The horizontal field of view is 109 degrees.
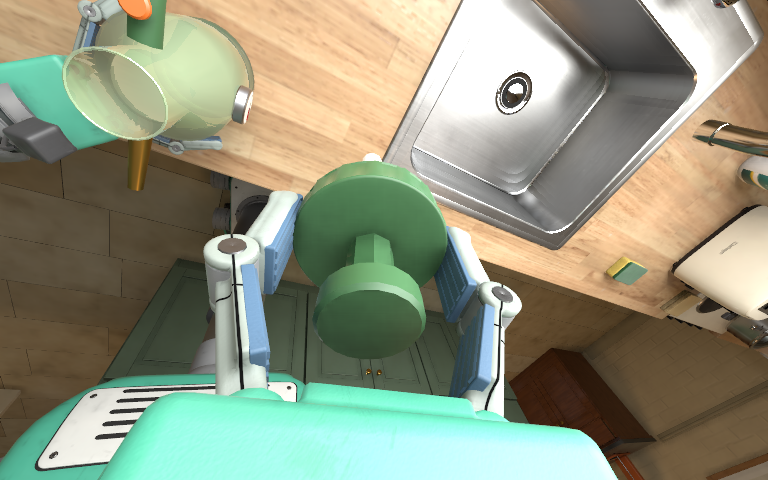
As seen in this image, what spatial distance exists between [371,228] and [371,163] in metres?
0.027

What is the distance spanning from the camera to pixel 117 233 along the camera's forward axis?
138.8cm

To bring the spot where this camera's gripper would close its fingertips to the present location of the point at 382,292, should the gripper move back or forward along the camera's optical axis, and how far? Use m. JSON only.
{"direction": "back", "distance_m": 0.049}

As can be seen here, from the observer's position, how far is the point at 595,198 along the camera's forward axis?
2.083 feet

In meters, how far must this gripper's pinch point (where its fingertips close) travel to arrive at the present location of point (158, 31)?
0.235

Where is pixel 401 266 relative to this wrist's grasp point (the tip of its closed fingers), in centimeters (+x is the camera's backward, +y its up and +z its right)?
(-0.1, -1.2, 1.4)

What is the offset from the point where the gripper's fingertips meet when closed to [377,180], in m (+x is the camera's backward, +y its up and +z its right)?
(0.023, 0.023, 0.004)

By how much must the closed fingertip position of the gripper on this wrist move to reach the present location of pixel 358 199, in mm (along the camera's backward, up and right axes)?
(19, 16, -4)

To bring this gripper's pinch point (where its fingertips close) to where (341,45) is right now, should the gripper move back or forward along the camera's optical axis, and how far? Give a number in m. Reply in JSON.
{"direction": "forward", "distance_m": 0.252}

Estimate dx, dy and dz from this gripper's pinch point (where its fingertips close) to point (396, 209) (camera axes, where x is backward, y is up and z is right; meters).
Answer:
(0.016, 0.013, 0.011)

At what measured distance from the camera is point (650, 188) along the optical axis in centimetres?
65.2

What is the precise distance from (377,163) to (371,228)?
2.7 centimetres

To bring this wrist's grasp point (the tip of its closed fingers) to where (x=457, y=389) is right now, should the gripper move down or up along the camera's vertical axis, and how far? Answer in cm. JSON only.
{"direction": "down", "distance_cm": 4.2}

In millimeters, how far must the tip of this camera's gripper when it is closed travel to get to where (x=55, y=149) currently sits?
275

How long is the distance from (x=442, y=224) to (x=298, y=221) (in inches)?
2.35

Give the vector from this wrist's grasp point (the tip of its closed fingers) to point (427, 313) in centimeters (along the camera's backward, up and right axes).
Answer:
(-206.7, -58.5, 35.2)

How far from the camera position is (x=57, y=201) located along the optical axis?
4.103 ft

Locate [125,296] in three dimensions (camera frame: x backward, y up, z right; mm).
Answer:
(-1612, -331, -1512)

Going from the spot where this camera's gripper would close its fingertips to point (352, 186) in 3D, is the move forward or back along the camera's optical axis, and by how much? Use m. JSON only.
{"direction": "back", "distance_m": 0.022}

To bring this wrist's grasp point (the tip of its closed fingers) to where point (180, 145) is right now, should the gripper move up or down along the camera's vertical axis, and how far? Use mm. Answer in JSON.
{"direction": "up", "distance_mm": 107}
